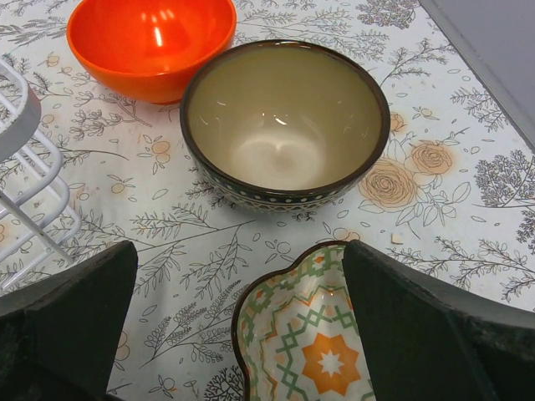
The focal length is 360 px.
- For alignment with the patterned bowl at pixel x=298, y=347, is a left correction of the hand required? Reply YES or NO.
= NO.
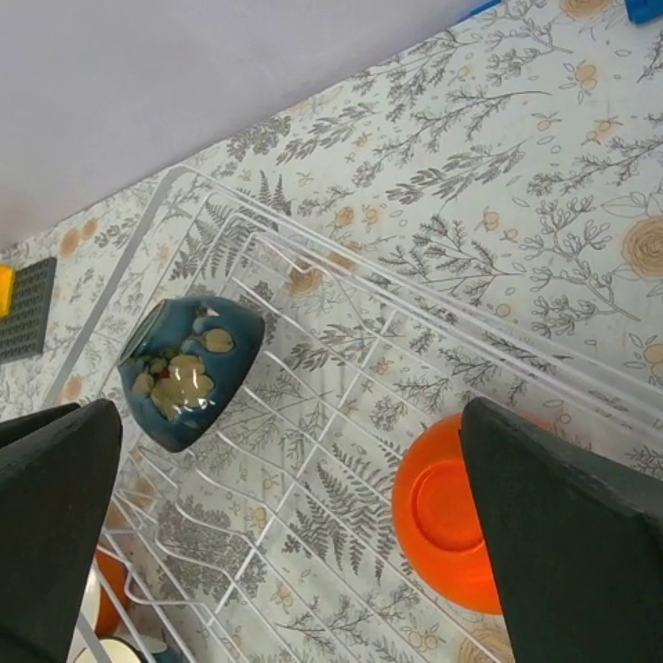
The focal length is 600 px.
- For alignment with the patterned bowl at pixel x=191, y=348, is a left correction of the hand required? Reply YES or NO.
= YES.
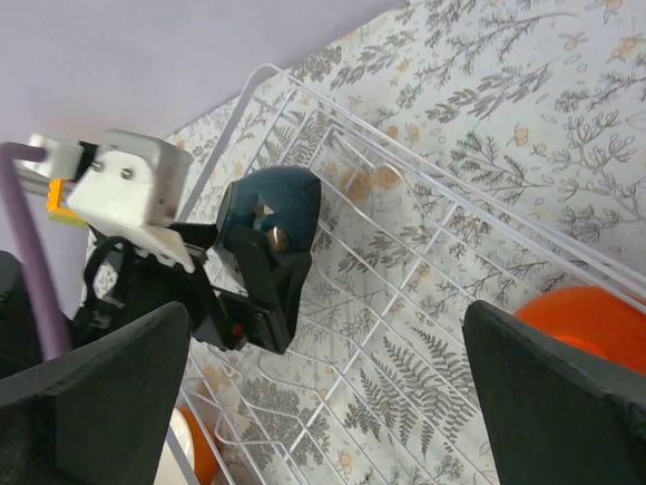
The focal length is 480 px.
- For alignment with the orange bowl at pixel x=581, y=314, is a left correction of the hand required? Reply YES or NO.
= NO.
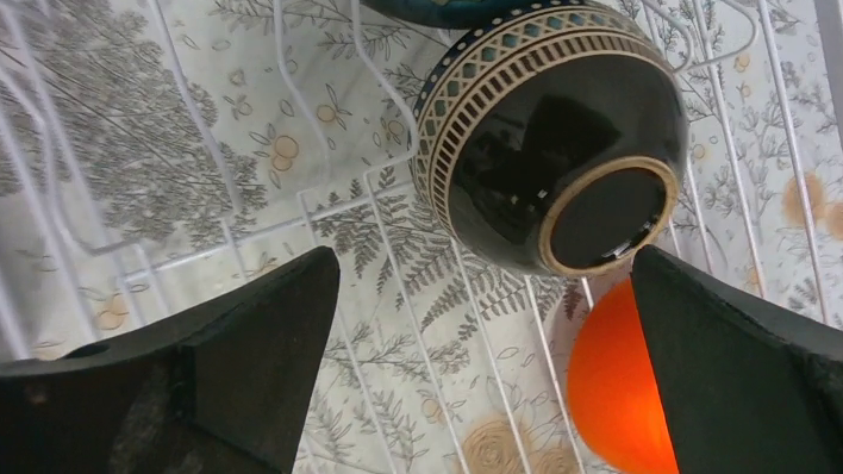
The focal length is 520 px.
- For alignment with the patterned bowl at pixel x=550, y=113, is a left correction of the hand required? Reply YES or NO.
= NO.
